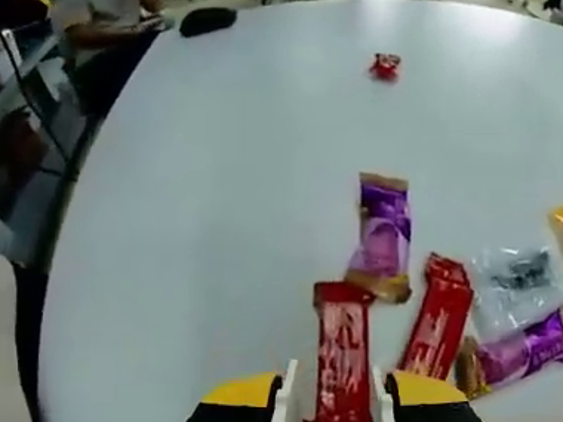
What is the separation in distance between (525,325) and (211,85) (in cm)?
36.5

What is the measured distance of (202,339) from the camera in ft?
0.578

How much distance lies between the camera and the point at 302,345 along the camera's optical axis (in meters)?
0.165

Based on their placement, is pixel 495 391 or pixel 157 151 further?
pixel 157 151

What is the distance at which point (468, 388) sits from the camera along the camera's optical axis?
12.6 centimetres

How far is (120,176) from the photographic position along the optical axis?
0.898 feet

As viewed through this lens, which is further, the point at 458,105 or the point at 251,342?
the point at 458,105

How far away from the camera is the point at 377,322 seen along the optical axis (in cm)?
16.5

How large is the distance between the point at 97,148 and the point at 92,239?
129mm

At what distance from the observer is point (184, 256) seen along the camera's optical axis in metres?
0.211

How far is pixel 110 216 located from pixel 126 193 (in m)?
0.026

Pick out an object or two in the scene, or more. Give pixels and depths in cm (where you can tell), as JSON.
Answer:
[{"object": "red snack bar", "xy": [338, 359], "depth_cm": 14.7}, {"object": "white table", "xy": [196, 205], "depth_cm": 23.5}, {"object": "small red sweet", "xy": [385, 64], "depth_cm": 28.8}, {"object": "clear packet", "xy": [514, 271]}]

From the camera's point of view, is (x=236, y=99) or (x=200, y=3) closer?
(x=236, y=99)

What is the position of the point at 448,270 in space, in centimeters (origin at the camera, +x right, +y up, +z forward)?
(9.7, -3.5, 16.3)

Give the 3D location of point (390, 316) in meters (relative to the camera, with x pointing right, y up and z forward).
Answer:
(0.061, -0.061, 0.165)

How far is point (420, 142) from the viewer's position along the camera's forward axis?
9.23 inches

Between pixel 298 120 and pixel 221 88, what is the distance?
4.47 inches

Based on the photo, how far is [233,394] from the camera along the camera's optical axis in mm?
85
